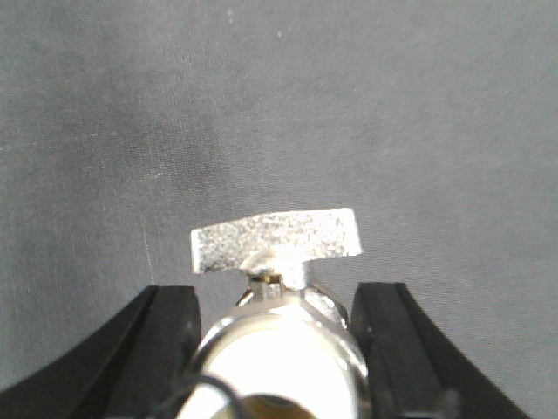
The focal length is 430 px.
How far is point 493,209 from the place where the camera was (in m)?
0.310

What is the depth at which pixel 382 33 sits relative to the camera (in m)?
0.321

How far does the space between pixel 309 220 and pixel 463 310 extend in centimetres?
23.1

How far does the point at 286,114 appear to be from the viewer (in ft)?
1.030

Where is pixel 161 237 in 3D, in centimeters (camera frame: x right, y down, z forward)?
(-7.6, 3.4, 30.5)

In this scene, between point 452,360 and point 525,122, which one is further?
point 525,122

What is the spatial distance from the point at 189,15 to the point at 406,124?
178 millimetres

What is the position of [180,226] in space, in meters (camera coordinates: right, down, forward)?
(-0.062, 0.026, 0.306)

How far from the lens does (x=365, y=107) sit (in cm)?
31.5

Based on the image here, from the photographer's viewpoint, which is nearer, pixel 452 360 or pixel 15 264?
pixel 452 360

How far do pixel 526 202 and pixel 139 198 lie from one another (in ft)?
0.903

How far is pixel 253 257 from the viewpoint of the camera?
0.392ft

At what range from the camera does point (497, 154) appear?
31.3 cm

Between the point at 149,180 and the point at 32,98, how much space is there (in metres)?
0.103

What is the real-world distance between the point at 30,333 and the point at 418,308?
0.289 metres

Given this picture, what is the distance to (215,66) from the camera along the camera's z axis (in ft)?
1.039

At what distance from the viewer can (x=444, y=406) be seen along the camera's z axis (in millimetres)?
72

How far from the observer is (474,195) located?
12.22 inches

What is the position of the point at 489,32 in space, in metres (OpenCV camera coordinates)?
(0.163, -0.117, 0.322)
